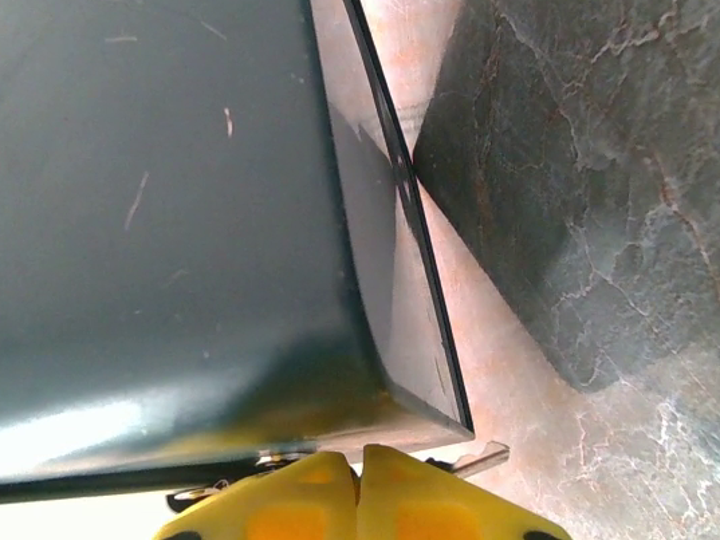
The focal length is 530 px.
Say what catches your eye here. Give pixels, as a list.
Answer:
- key (483, 458)

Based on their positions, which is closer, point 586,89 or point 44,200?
point 44,200

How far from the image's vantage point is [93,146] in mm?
59

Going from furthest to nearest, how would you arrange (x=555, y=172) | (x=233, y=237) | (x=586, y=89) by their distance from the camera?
(x=555, y=172), (x=586, y=89), (x=233, y=237)

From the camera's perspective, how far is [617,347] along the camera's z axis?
115 millimetres

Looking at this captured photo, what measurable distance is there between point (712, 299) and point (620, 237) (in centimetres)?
2.2

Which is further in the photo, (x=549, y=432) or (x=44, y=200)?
(x=549, y=432)

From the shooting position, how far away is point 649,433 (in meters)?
0.113

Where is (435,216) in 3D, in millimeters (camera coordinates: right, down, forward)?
(33, -23, 228)

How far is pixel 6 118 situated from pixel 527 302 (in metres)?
0.136

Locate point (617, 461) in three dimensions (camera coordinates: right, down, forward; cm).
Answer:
(6.6, 4.9, 13.3)

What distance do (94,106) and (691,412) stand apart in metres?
0.109

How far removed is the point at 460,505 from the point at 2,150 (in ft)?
0.240

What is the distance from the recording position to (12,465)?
61mm

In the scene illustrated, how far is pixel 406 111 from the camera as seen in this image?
0.217 meters

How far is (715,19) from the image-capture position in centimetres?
6.4

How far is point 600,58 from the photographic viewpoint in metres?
0.088

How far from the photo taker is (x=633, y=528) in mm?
138
